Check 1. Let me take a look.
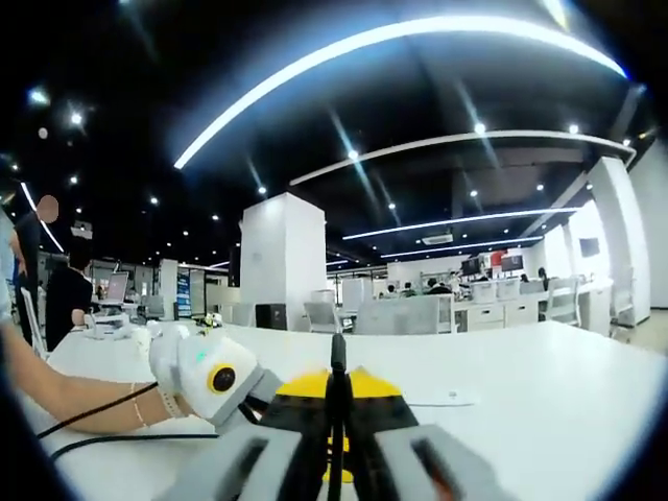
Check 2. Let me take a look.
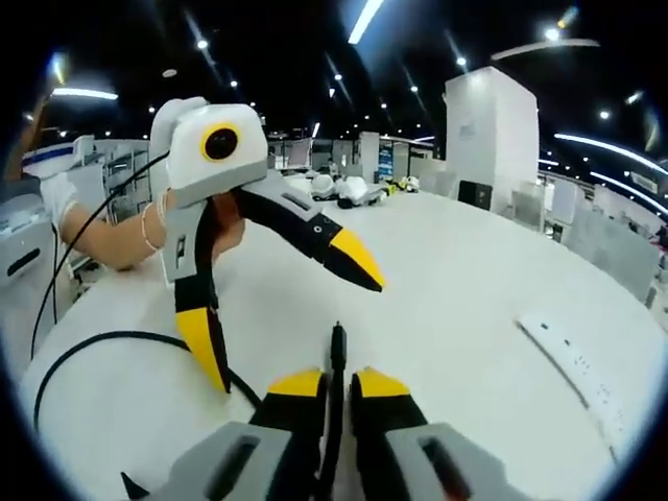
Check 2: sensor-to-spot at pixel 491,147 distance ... 1.82m
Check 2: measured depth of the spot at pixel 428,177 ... 1.33m
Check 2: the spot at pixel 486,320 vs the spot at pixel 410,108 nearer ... the spot at pixel 486,320
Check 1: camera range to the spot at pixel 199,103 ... 1.53m
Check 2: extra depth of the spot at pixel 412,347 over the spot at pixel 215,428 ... 0.06m
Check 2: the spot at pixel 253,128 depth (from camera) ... 0.12m
